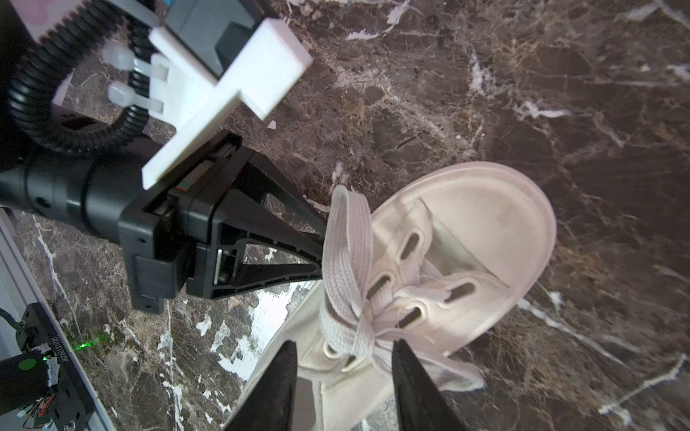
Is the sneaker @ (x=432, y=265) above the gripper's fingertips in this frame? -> Yes
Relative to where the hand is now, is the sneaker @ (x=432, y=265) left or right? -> Right
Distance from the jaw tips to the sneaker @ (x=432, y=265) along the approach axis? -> 52 millimetres
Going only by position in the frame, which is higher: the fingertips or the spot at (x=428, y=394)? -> The fingertips
